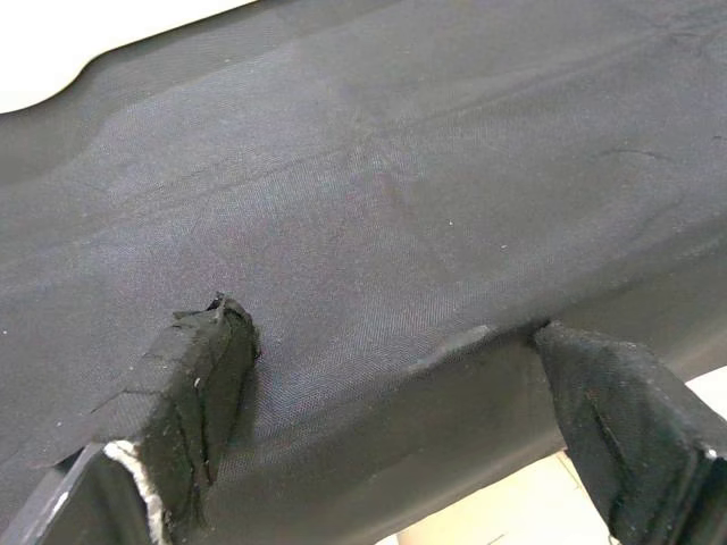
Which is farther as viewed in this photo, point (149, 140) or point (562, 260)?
point (149, 140)

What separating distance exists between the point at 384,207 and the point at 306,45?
0.091 metres

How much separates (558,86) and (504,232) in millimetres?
64

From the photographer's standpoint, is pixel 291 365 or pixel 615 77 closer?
pixel 291 365

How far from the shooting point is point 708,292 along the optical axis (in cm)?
11.4

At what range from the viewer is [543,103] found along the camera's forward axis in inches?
5.62

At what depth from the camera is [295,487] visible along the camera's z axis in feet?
0.325

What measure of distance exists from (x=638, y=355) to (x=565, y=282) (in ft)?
0.096

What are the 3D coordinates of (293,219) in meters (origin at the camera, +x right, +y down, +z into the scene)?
(-0.019, -0.013, 0.118)

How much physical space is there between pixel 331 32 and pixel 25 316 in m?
0.139

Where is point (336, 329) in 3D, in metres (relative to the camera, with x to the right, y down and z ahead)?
(-0.007, 0.013, 0.102)

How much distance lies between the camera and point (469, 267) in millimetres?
108

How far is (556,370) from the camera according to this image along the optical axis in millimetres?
94

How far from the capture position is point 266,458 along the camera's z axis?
0.093 meters

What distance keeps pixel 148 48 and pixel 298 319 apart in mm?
139

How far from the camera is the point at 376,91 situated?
0.152 meters

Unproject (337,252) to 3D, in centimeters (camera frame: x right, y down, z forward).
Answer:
(-0.7, -0.5, 11.2)

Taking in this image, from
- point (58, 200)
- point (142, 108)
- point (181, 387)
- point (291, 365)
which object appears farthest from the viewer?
point (142, 108)

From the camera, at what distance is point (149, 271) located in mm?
113

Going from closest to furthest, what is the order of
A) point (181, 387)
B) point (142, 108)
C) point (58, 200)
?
point (181, 387) → point (58, 200) → point (142, 108)

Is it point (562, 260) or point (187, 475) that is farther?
point (562, 260)

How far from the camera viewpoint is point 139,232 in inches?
4.68

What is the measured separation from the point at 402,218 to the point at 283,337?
0.138 feet
